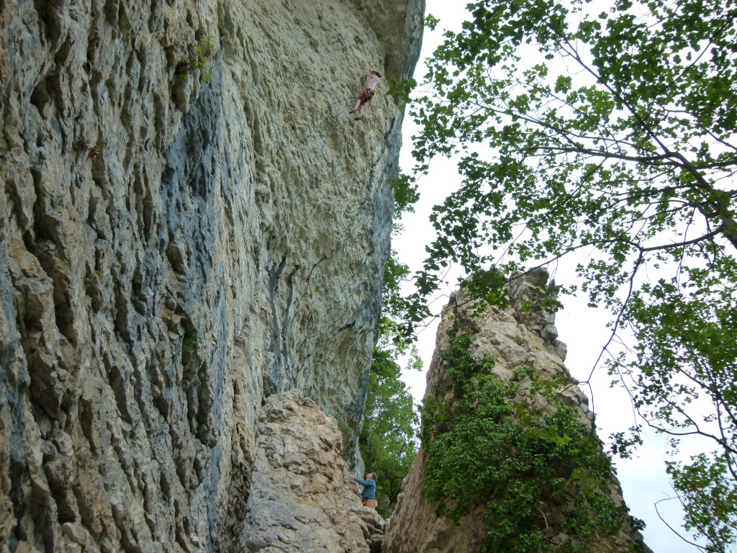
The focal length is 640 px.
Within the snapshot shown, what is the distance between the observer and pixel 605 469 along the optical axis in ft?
35.5

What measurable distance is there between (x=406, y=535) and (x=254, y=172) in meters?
8.03

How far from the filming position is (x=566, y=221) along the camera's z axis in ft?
28.0

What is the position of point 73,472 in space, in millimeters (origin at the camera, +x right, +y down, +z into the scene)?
(-2103, 1396, 4539)

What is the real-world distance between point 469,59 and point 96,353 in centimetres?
590

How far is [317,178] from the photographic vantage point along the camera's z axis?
47.7 ft

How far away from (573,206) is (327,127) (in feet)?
26.1

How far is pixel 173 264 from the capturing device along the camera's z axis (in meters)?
7.12

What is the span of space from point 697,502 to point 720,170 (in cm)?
452

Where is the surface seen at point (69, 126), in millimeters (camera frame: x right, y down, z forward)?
(-2157, -1082, 4598)

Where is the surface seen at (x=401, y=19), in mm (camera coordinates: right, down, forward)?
(945, -7428, 18406)

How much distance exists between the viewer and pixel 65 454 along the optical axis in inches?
175

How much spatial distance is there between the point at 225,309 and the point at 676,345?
6.17 metres

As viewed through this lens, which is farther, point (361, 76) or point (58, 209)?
point (361, 76)

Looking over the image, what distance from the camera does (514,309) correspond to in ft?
58.9

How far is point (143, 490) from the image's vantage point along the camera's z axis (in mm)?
5910

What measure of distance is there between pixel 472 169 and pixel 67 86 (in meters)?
5.50

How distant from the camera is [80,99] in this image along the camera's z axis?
4746 mm

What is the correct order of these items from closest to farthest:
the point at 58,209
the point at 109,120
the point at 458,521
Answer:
the point at 58,209 → the point at 109,120 → the point at 458,521

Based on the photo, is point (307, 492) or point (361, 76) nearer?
point (307, 492)

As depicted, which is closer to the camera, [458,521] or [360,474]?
[458,521]

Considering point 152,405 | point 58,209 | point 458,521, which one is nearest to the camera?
point 58,209

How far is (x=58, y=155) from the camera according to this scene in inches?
174
